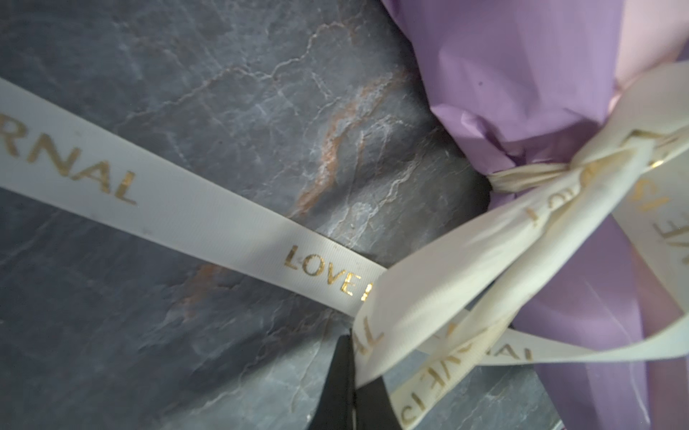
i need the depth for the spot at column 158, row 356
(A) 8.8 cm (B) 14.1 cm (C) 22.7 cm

(A)

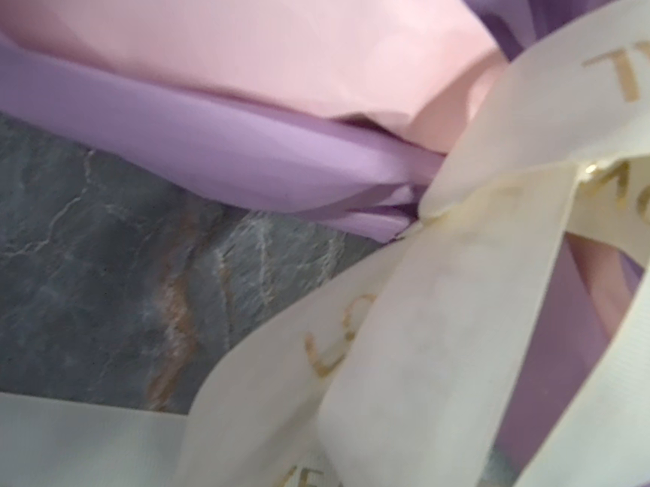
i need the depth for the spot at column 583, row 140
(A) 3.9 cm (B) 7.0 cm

(B)

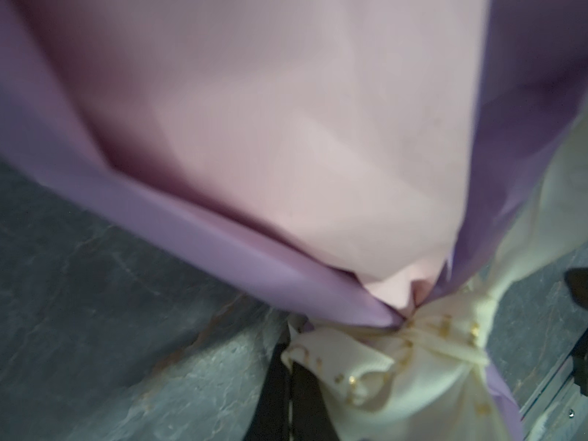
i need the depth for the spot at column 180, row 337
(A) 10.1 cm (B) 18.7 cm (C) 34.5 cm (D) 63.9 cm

(A)

